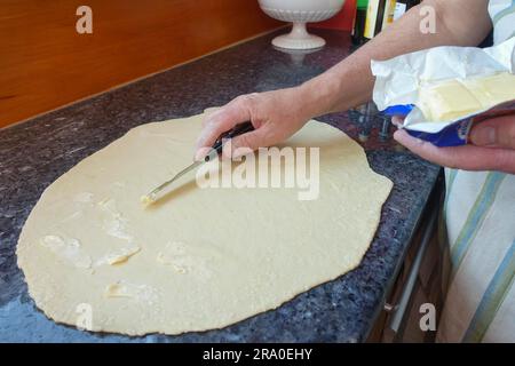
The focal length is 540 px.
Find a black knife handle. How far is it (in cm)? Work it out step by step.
Pixel: (230, 135)
Edge pixels: (206, 157), (250, 122)
Size in the image = √((250 − 206)² + (157 − 122)²) = 56 px
True size ≈ 7.8 cm
Depth = focal length × true size ÷ size in the image = 540 × 7.8 ÷ 56 = 75.2 cm
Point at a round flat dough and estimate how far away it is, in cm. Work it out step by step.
Pixel: (192, 235)
Edge pixels: (21, 259), (378, 211)
Size in the image = √((378 − 21)² + (259 − 211)²) = 360 px
True size ≈ 42.0 cm
Depth = focal length × true size ÷ size in the image = 540 × 42.0 ÷ 360 = 63.0 cm
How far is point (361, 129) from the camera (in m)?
0.861
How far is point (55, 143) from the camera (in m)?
0.807
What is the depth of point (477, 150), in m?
0.576
